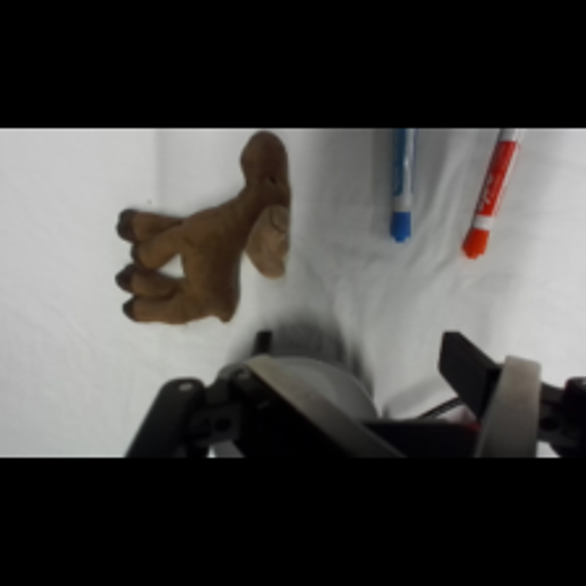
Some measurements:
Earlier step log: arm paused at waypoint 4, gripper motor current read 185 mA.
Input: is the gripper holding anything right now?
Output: It doesn't look like it's gripping anything, though the area between and behind the jaws is partly hidden.
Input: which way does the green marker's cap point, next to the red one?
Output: There's no green marker next to the red one; that one is blue, and its cap points toward the bottom of the image.
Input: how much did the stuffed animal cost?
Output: I can't tell its price from a photo.
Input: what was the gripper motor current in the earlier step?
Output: It read 185 mA.
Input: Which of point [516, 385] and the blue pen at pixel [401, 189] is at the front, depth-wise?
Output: Point [516, 385].
